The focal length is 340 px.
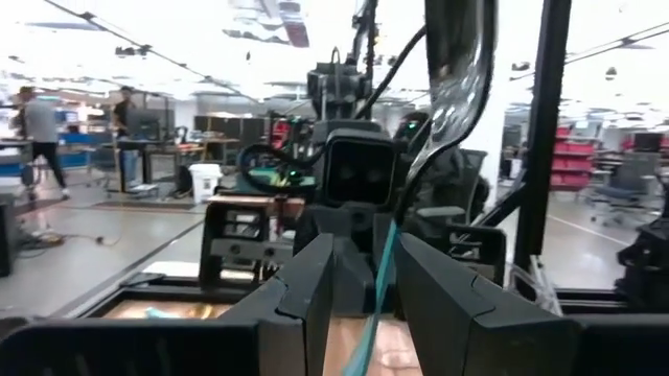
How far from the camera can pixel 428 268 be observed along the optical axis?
7.9cm

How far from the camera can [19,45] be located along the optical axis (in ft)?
14.374

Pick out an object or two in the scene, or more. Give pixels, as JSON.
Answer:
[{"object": "light-blue handle", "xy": [382, 282]}, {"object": "silver bowl", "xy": [460, 73]}]

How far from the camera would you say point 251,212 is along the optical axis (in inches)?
8.55

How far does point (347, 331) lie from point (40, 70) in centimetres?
596.6

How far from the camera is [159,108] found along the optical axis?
503.9 cm

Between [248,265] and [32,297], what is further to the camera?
[32,297]

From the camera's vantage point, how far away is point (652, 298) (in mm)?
599

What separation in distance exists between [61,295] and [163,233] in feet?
4.661

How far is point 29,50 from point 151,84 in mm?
1450

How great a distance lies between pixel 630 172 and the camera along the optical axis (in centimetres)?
468.3

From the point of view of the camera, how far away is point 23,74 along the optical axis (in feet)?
14.716

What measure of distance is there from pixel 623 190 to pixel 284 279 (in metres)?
6.196

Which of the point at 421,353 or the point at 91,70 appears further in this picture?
the point at 91,70

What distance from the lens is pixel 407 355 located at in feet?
1.565

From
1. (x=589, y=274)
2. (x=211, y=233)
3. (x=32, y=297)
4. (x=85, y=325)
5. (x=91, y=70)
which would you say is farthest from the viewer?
(x=91, y=70)

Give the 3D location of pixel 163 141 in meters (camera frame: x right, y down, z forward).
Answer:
(-2.608, -0.740, 5.073)

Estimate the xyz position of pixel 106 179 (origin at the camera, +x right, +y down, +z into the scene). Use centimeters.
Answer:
(-340.1, -16.9, 494.7)
